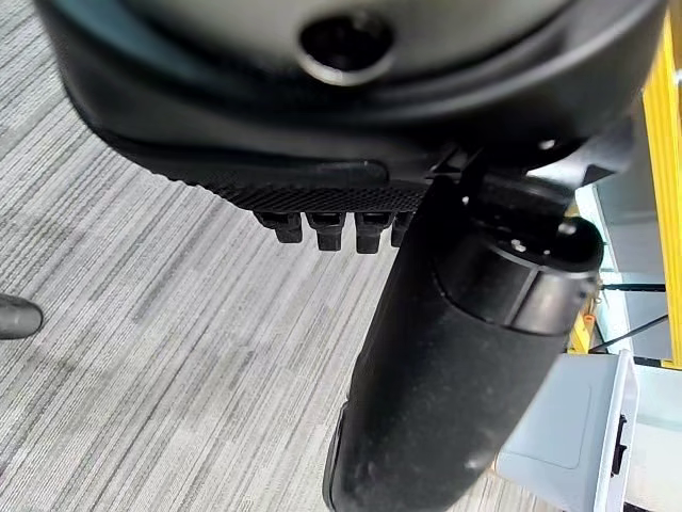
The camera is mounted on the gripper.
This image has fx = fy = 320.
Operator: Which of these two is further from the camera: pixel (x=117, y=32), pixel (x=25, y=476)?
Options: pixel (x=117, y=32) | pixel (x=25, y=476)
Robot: pixel (x=25, y=476)
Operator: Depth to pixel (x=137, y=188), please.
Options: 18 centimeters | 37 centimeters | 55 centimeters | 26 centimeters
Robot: 55 centimeters
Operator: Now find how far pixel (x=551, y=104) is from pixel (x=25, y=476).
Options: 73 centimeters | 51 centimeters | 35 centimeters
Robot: 73 centimeters
